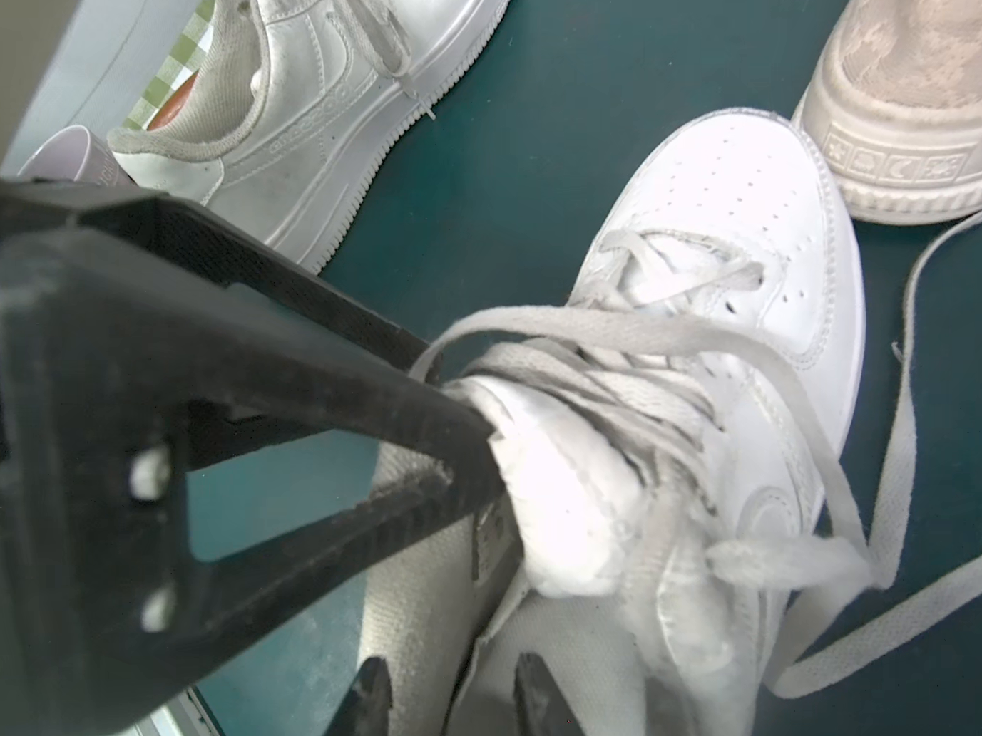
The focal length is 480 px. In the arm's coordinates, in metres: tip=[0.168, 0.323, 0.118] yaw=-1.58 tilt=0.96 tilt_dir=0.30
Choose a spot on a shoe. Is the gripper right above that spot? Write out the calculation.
Shoe: pixel (320, 73)
Where the gripper would land: (548, 675)
Gap right in the picture ≈ -0.083 m
Gap up in the picture ≈ 0.272 m
Picture right, in the arm's axes = (cos(yaw), sin(yaw)) = (cos(-1.58), sin(-1.58)) = (-0.009, -1.000)
Picture up, in the arm's axes = (-sin(yaw), cos(yaw)) = (1.000, -0.009)
Move = gap right × picture right + gap up × picture up = -0.083 × (-0.009, -1.000) + 0.272 × (1.000, -0.009) = (0.273, 0.081) m
Goal = tip + move = (0.168, 0.323) + (0.273, 0.081) = (0.441, 0.404) m
Distance to move = √(0.273² + 0.081²) = 0.285 m
Lined up (within 0.02 m)? 0.285 ≥ 0.02, so no
